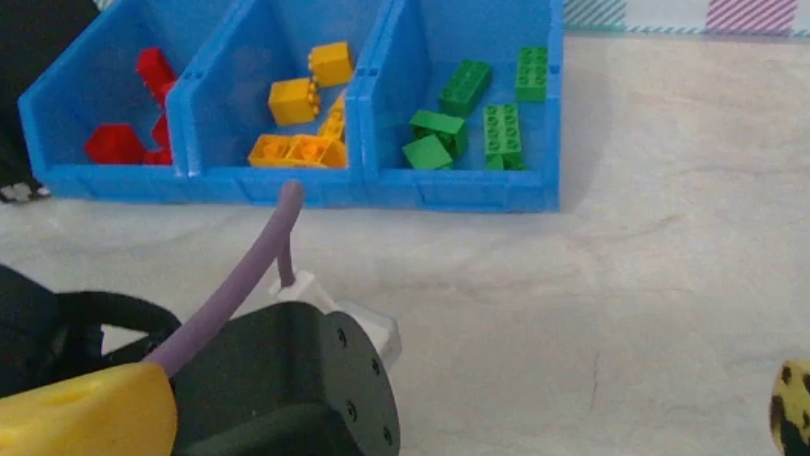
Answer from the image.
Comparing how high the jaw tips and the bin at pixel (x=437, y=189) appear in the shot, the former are lower.
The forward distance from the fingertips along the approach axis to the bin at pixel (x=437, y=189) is 34.9 cm.
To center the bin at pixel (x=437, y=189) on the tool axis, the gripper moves 2.1 cm left and 15.3 cm down.
